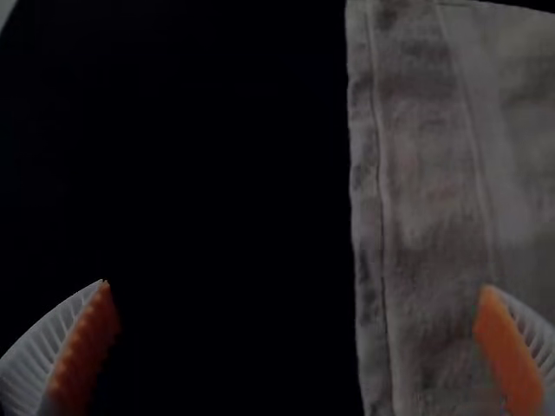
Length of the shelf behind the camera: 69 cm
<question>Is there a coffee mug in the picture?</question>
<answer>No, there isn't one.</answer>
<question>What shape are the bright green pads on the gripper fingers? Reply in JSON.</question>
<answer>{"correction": "The pads on the gripper fingers are orange, not bright green.", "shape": "roughly rectangular strips"}</answer>
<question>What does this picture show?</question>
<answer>A dim view of greyish fabric with a stitched edge next to a very dark area, with two gripper fingertips at the lower corners.</answer>
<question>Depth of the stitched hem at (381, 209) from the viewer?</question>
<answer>Approximately 22.3 cm.</answer>
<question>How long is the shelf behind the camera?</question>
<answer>The shelf behind the camera is 69 cm long.</answer>
